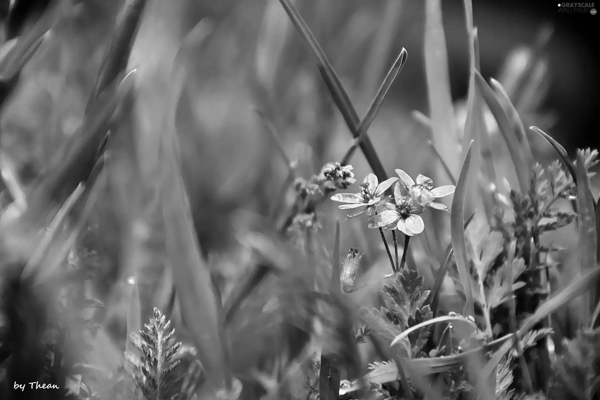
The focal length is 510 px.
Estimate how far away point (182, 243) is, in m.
0.115
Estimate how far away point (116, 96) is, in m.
0.118
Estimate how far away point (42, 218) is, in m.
0.119
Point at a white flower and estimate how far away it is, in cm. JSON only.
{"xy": [365, 196], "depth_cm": 10.2}
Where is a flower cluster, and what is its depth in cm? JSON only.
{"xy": [399, 205], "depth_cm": 9.8}
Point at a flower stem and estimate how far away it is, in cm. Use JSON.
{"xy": [387, 250], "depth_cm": 9.7}
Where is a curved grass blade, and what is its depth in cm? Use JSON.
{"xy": [461, 233], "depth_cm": 10.1}
